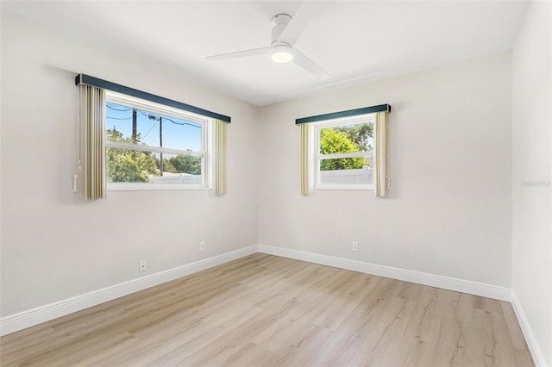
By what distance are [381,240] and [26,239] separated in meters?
3.75

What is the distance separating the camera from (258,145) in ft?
15.7

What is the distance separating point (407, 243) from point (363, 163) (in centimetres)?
120

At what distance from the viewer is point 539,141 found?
182cm

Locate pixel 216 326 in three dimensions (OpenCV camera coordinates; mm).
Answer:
(-513, 1222, 2268)

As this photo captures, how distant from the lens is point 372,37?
2.54 metres

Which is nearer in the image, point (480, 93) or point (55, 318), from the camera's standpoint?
point (55, 318)

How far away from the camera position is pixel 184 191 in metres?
3.56

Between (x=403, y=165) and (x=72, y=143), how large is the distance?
365 cm

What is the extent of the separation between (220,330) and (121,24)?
2783mm

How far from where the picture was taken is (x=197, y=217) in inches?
146

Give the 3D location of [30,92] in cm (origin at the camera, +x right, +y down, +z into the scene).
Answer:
(-211, -78, 228)

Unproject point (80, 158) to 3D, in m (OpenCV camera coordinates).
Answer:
(-1.87, -0.24, 2.54)

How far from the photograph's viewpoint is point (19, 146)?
2.21 metres

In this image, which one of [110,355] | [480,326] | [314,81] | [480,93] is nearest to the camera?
[110,355]

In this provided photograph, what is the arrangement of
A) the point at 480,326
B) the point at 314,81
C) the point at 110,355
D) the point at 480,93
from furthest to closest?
the point at 314,81 → the point at 480,93 → the point at 480,326 → the point at 110,355

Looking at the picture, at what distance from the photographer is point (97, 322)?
2305mm

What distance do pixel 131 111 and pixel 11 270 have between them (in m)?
1.86

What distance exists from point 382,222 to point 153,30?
3.36m

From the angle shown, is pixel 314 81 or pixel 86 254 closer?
pixel 86 254

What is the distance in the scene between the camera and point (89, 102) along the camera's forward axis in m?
2.56

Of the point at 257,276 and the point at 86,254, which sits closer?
the point at 86,254

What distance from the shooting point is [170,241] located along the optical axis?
3.36 meters
